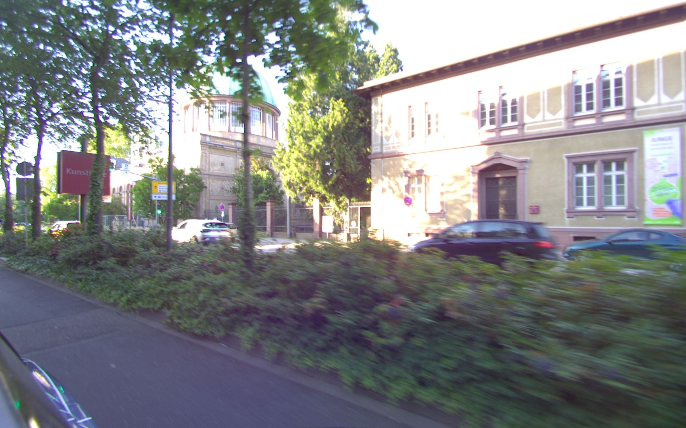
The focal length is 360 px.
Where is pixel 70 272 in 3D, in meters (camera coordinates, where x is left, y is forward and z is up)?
(6.19, 8.27, -1.35)

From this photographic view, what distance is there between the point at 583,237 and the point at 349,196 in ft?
61.0

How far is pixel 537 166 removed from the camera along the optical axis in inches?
716

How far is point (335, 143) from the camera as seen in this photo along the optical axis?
76.7 feet

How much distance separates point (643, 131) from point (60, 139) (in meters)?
26.2

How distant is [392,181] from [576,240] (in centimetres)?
1509

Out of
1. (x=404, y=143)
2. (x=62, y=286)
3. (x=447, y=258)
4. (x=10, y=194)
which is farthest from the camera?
(x=404, y=143)

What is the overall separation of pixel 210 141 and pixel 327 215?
19290 mm

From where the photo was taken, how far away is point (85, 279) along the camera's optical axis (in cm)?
746

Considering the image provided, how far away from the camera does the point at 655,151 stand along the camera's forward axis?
1545cm

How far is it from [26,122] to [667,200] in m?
27.8

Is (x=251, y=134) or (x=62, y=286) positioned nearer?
(x=251, y=134)

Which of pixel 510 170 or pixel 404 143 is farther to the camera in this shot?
pixel 404 143

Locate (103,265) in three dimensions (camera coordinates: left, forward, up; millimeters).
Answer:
(4930, 7517, -1078)

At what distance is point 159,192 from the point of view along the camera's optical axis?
32.6 meters

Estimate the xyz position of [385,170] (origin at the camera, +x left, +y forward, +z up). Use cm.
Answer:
(-316, 2354, 271)

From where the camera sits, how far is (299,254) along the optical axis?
5.91 metres

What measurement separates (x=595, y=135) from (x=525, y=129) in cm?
304

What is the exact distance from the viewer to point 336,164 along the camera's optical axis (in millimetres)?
23338

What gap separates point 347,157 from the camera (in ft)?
78.1

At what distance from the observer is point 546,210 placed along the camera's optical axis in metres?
17.9

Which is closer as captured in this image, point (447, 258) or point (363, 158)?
point (447, 258)

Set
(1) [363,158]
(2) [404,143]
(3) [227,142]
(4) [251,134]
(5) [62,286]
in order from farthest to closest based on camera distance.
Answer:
(3) [227,142]
(1) [363,158]
(2) [404,143]
(5) [62,286]
(4) [251,134]
